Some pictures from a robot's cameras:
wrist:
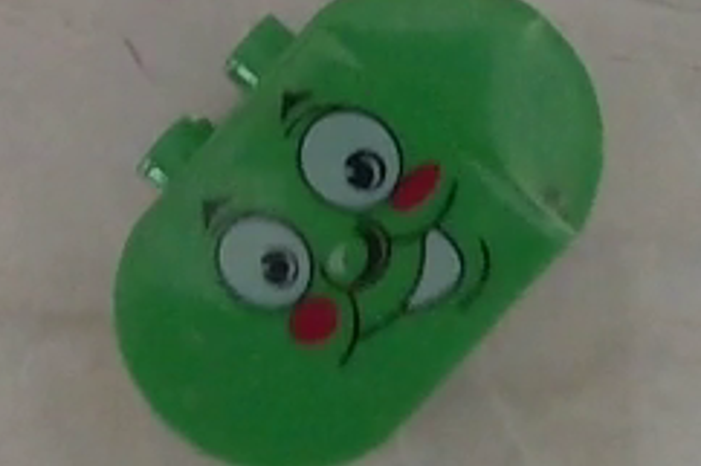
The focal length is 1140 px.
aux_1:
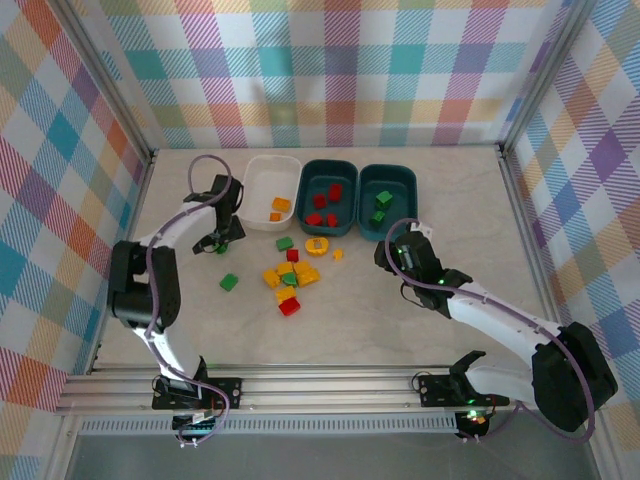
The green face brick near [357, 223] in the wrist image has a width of 38 millimetres.
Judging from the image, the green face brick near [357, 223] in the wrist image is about 63 millimetres long.
